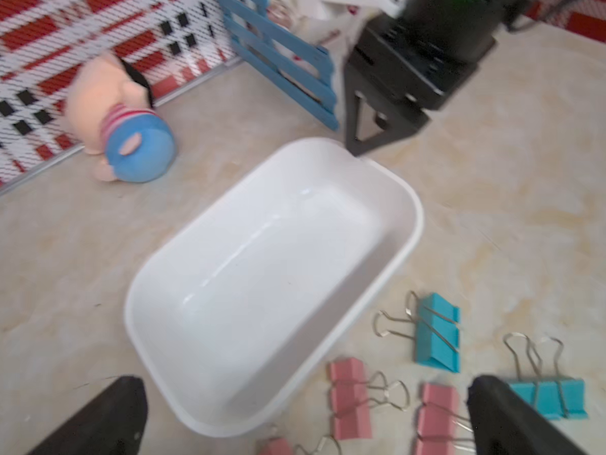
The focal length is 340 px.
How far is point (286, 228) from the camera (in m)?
0.372
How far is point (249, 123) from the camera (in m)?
0.490
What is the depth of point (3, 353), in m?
0.337
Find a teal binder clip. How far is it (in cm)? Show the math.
Location: (434, 315)
Edges: (415, 346), (446, 300)
Size in pixels = √((446 − 415)² + (346 − 300)²) = 55 px
Actual size ≈ 4.4 cm
Distance = focal length × actual size / size in pixels = 340 × 4.4 / 55 = 27.2 cm
